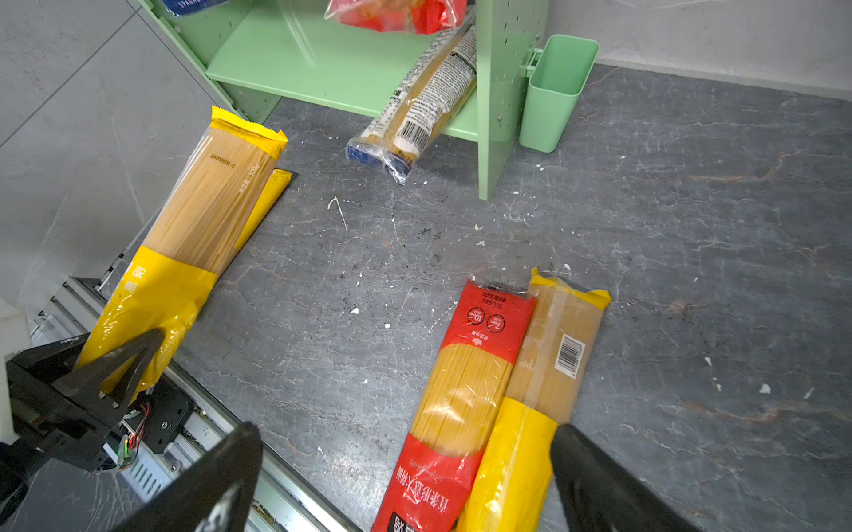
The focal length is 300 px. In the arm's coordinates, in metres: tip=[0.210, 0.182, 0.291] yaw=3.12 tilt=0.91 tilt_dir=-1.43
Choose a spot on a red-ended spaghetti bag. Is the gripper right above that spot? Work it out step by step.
Red-ended spaghetti bag: at (466, 391)
Going straight down, the gripper lands at: (458, 420)
Offset right in the picture ≈ 0.009 m
Offset up in the picture ≈ 0.026 m
Picture right, in the arm's axes = (cos(yaw), sin(yaw)) = (cos(3.12), sin(3.12)) = (-1.000, 0.022)
Picture up, in the arm's axes = (-sin(yaw), cos(yaw)) = (-0.022, -1.000)
Move = offset right × picture right + offset up × picture up = 0.009 × (-1.000, 0.022) + 0.026 × (-0.022, -1.000) = (-0.010, -0.026) m
Target = tip + move = (0.210, 0.182) + (-0.010, -0.026) = (0.200, 0.156) m
Distance to move = √((-0.010)² + (-0.026)²) = 0.028 m
Lined up (within 0.02 m)? 0.028 ≥ 0.02, so no
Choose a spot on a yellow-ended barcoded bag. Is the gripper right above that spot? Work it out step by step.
Yellow-ended barcoded bag: at (554, 369)
Going straight down, the gripper lands at: (458, 420)
Offset right in the picture ≈ 0.103 m
Offset up in the picture ≈ 0.047 m
Picture right, in the arm's axes = (cos(yaw), sin(yaw)) = (cos(3.12), sin(3.12)) = (-1.000, 0.022)
Picture up, in the arm's axes = (-sin(yaw), cos(yaw)) = (-0.022, -1.000)
Move = offset right × picture right + offset up × picture up = 0.103 × (-1.000, 0.022) + 0.047 × (-0.022, -1.000) = (-0.104, -0.045) m
Target = tip + move = (0.210, 0.182) + (-0.104, -0.045) = (0.106, 0.137) m
Distance to move = √((-0.104)² + (-0.045)²) = 0.113 m
Lined up (within 0.02 m)? 0.113 ≥ 0.02, so no
